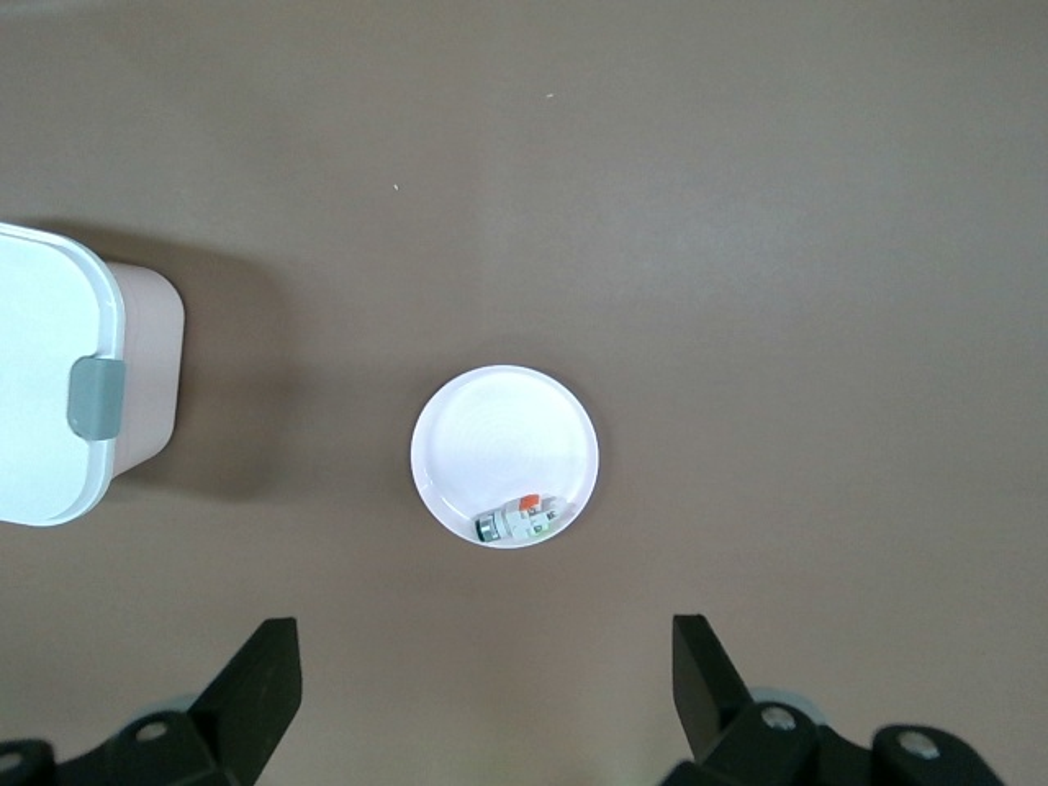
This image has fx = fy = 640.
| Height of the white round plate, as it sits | 16 mm |
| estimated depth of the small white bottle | 621 mm |
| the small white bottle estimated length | 86 mm |
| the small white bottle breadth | 40 mm |
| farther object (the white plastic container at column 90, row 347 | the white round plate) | The white round plate |
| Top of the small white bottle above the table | 28 mm |
